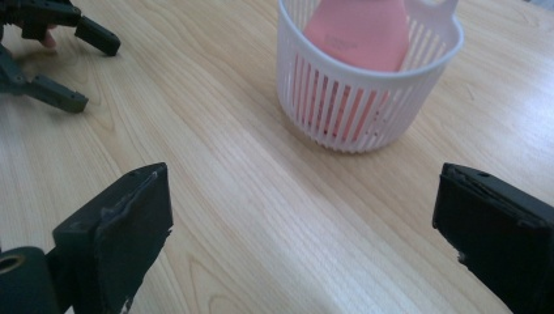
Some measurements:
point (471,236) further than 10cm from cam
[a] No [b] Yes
a
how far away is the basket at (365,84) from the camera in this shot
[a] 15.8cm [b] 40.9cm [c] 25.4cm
a
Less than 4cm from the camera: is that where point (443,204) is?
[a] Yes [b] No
b
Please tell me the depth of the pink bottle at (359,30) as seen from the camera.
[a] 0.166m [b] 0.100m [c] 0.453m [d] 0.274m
a
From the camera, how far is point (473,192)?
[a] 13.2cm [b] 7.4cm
b
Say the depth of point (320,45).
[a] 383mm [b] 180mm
b
